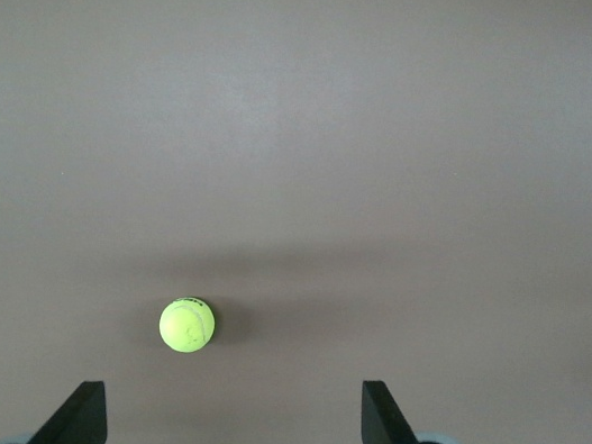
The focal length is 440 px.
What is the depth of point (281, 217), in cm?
54.9
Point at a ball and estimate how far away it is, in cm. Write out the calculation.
Position in the image: (185, 324)
Edge pixels: (158, 325), (215, 325)
Size in the image = 215 - 158 = 57 px
Physical size ≈ 6.6 cm
Depth = focal length * physical size / size in the image = 440 * 6.6 / 57 = 50.9 cm
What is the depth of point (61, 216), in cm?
54.5
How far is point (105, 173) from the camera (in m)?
0.537
